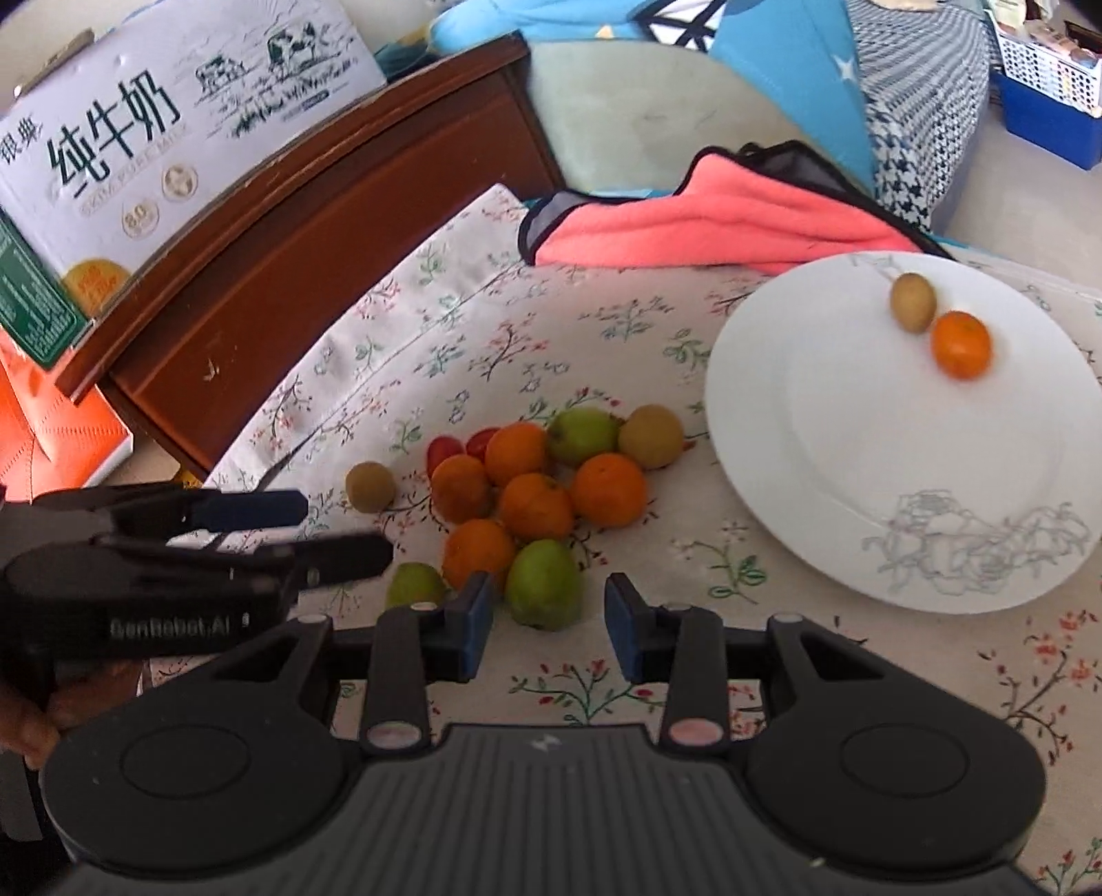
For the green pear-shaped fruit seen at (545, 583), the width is 0.029 m.
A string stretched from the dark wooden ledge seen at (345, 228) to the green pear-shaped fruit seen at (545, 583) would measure 0.334 m.
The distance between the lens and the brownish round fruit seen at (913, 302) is 0.191 m.
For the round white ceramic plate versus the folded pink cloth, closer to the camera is the round white ceramic plate.
